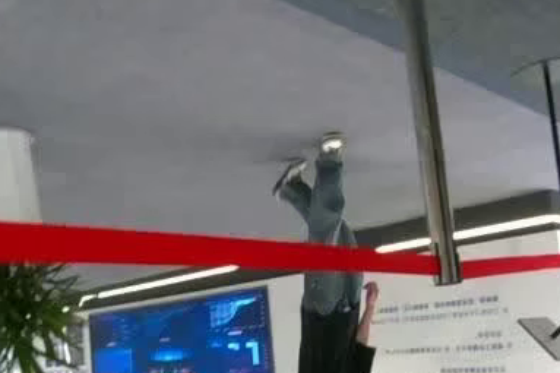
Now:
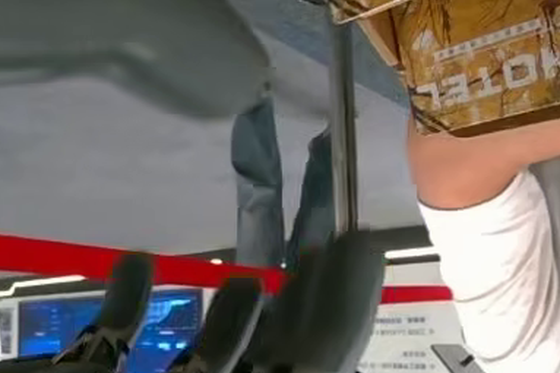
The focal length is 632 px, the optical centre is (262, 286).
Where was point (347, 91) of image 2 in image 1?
[426, 68]
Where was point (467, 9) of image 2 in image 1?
out of view
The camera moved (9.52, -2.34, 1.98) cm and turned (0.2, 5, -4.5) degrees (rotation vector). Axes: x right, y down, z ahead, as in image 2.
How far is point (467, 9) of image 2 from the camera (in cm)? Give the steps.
Match in image 1: out of view, so can't triangulate
Depth ≈ 18.2 cm
